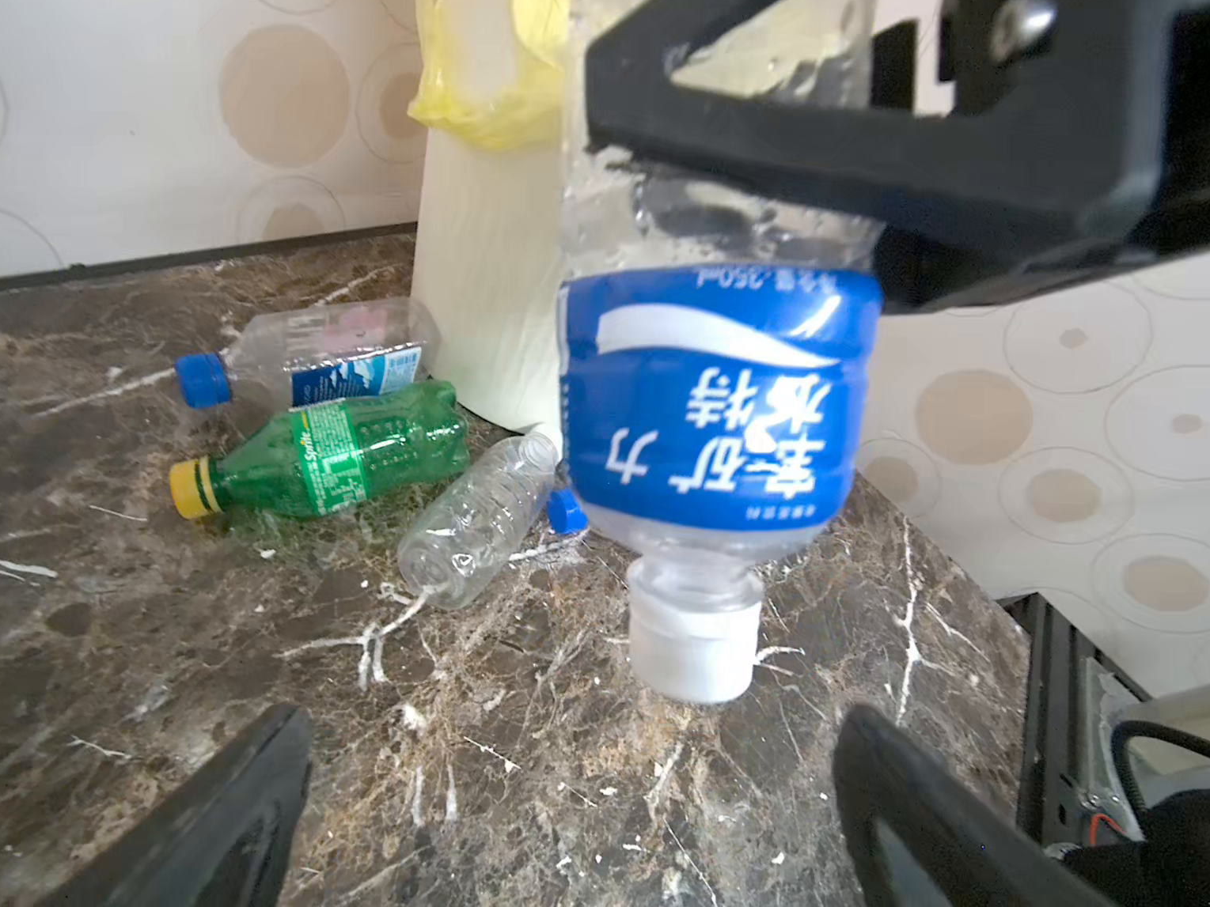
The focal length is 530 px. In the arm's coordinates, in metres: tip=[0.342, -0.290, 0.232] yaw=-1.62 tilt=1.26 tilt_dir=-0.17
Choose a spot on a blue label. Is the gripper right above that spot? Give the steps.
Blue label: pixel (712, 361)
Going straight down, the gripper lands at: (387, 891)
Offset right in the image ~ 0.009 m
Offset up in the image ~ 0.044 m
Image right, in the arm's axes = (cos(yaw), sin(yaw)) = (cos(-1.62), sin(-1.62)) = (-0.049, -0.999)
Image up, in the arm's axes = (-sin(yaw), cos(yaw)) = (0.999, -0.049)
Move = offset right * image right + offset up * image up = 0.009 * (-0.049, -0.999) + 0.044 * (0.999, -0.049) = (0.044, -0.011) m
Target = tip + move = (0.342, -0.290) + (0.044, -0.011) = (0.386, -0.301) m
Length of the move = sqrt(0.044**2 + (-0.011)**2) = 0.045 m
Lined up (within 0.02 m)? 0.045 >= 0.02, so no
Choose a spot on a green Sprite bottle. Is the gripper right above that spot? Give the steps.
Green Sprite bottle: pixel (332, 454)
Going straight down, the gripper lands at: (387, 891)
Offset right in the image ~ -0.079 m
Offset up in the image ~ 0.173 m
Image right, in the arm's axes = (cos(yaw), sin(yaw)) = (cos(-1.62), sin(-1.62)) = (-0.049, -0.999)
Image up, in the arm's axes = (-sin(yaw), cos(yaw)) = (0.999, -0.049)
Move = offset right * image right + offset up * image up = -0.079 * (-0.049, -0.999) + 0.173 * (0.999, -0.049) = (0.177, 0.070) m
Target = tip + move = (0.342, -0.290) + (0.177, 0.070) = (0.519, -0.220) m
Length of the move = sqrt(0.177**2 + 0.070**2) = 0.190 m
Lined up (within 0.02 m)? 0.190 >= 0.02, so no
